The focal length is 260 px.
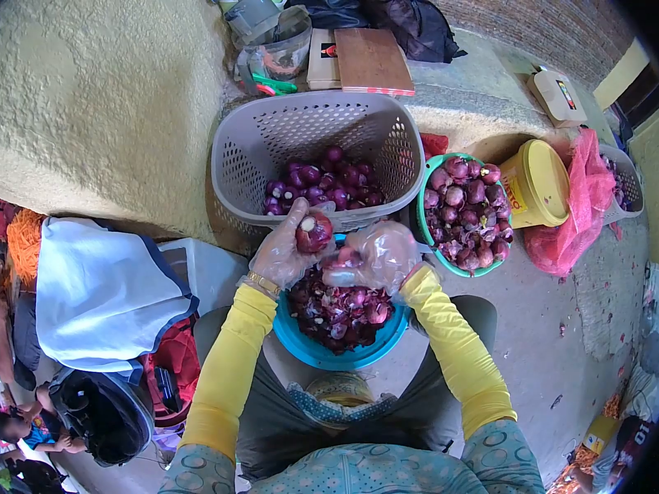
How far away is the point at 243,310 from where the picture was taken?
0.329m

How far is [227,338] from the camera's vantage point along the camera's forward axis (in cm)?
31.1

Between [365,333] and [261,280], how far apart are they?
487mm

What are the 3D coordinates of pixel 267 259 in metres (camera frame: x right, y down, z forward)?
(-0.084, 0.017, 0.341)

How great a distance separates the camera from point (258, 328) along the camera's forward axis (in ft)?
1.105

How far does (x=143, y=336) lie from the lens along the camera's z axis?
12.47 inches

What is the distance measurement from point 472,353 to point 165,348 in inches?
21.89

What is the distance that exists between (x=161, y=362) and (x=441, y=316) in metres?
0.542

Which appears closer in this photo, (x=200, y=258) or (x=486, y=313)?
(x=486, y=313)

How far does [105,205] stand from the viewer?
0.838 ft

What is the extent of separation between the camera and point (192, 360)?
1.345 ft

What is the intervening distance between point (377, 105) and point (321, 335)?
26.34 inches

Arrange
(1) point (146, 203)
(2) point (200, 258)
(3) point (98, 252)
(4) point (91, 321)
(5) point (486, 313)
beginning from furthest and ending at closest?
(2) point (200, 258)
(5) point (486, 313)
(1) point (146, 203)
(3) point (98, 252)
(4) point (91, 321)

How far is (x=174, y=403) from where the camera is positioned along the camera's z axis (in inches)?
15.08

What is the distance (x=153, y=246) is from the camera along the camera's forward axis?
0.353 metres

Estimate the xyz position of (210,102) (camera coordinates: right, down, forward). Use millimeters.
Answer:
(-295, -374, 523)

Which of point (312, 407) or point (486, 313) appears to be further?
point (312, 407)

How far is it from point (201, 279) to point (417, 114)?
68.2 cm

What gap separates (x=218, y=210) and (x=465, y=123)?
2.491 ft

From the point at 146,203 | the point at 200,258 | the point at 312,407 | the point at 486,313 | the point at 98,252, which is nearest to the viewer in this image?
the point at 98,252

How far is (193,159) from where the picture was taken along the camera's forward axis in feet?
1.565

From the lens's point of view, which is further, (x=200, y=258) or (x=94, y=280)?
(x=200, y=258)

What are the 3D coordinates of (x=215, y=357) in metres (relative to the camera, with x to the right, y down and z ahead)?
(-0.153, 0.153, 0.301)
